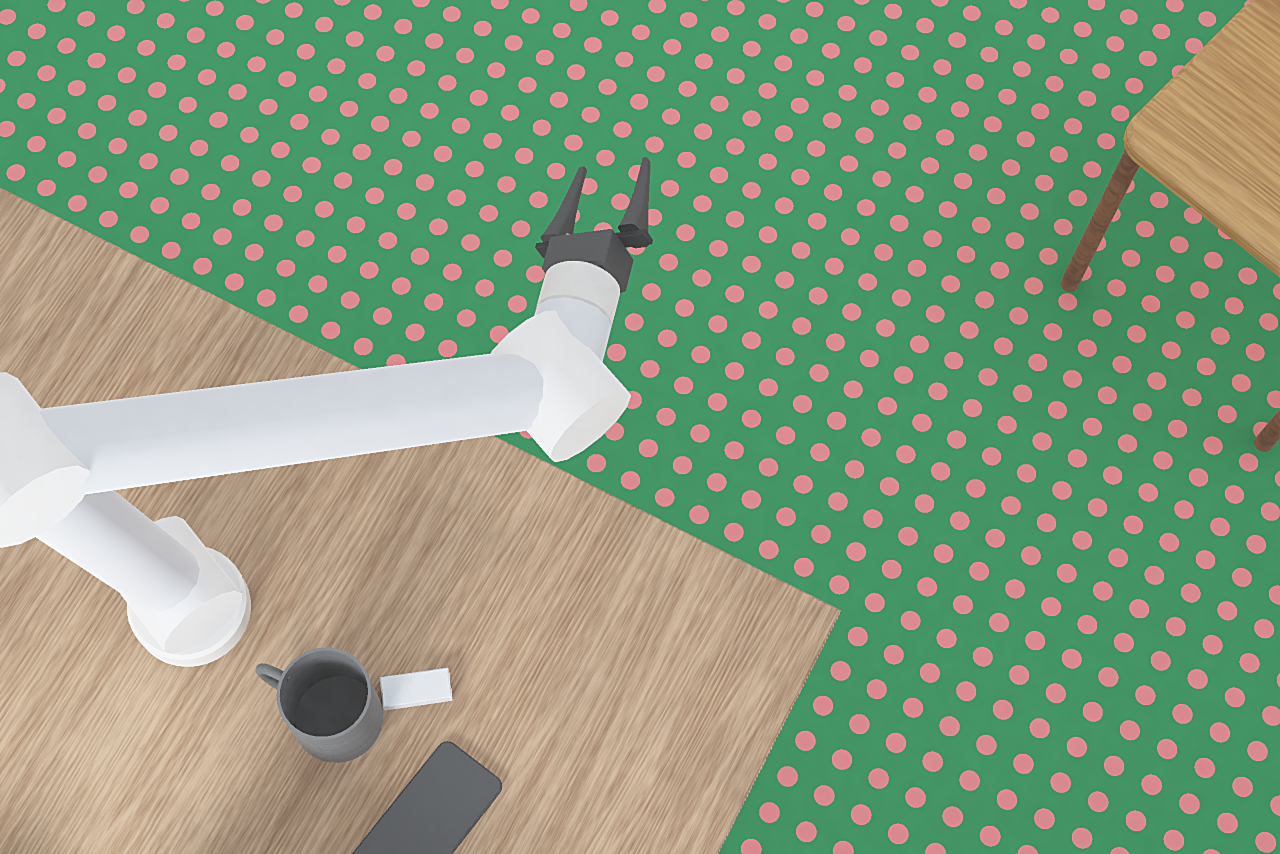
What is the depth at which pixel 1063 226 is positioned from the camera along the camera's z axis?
3.168 meters

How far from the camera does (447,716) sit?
6.495 ft

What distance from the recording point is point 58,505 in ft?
4.984

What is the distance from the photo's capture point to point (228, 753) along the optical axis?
1.964 metres

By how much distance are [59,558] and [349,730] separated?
38.7cm

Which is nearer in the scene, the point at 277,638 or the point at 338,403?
the point at 338,403

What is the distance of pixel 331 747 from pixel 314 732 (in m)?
0.077

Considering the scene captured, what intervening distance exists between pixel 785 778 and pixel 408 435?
1.358 meters

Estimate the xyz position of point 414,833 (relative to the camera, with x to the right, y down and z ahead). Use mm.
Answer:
(-216, 390, 1930)

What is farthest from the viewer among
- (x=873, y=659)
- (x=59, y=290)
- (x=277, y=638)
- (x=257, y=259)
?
(x=257, y=259)

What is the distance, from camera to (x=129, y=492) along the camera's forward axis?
205.8cm

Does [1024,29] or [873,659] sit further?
[1024,29]

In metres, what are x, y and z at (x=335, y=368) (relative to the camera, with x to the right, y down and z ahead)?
(-0.319, -0.061, 2.110)

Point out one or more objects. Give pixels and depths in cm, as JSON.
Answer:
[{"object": "block", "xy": [416, 689], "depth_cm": 197.3}]

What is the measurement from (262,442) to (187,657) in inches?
18.23

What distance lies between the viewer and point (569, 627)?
201.4cm

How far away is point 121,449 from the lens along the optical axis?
1.522 meters

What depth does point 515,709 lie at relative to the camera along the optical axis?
1.983m
